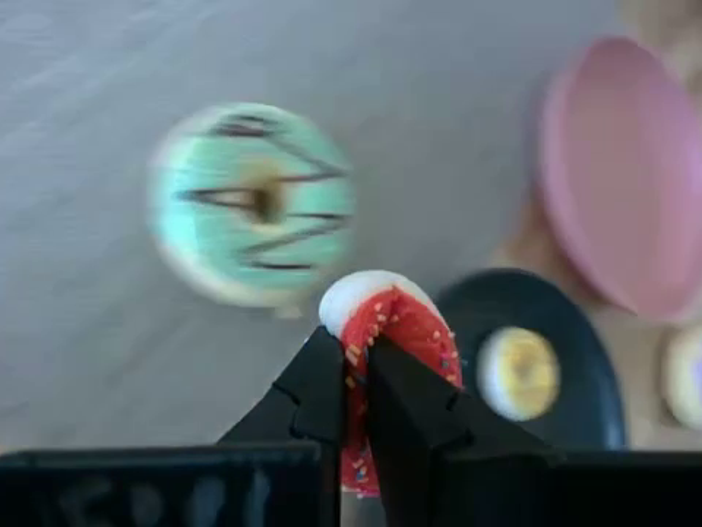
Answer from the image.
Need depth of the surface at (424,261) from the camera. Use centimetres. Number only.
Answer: 26.4
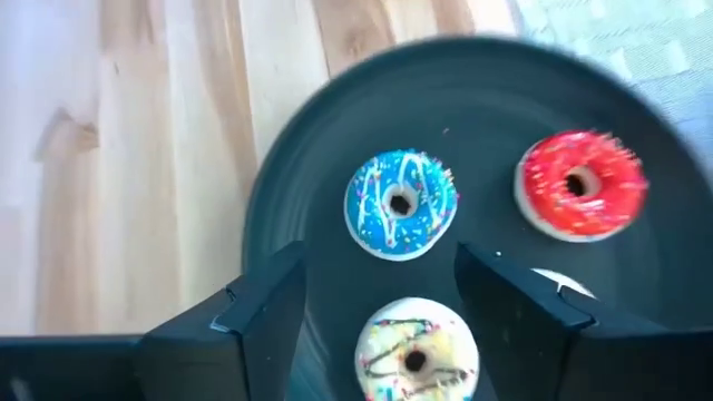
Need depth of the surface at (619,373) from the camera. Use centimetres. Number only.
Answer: 5.1
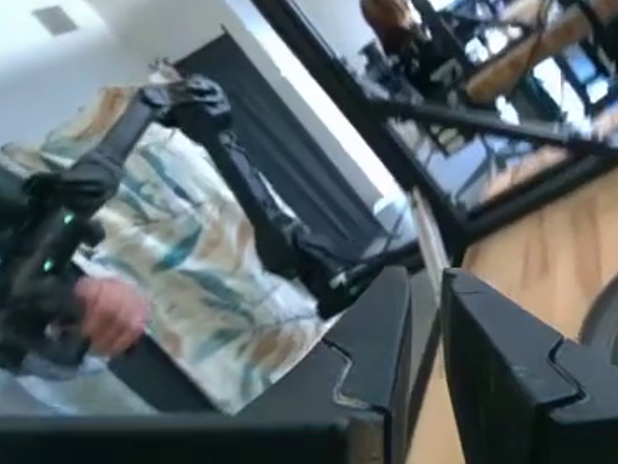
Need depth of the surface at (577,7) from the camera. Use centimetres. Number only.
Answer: 145.9
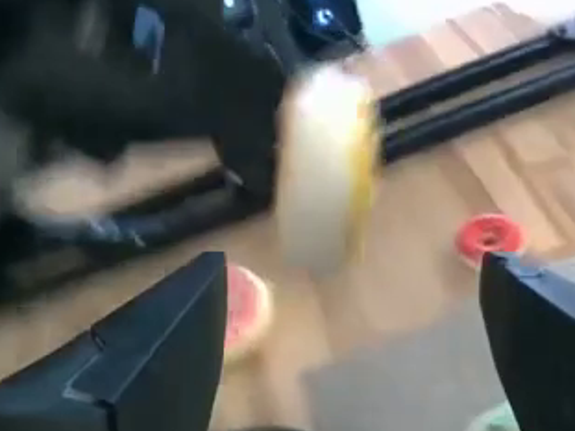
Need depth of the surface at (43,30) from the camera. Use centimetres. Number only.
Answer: 13.5
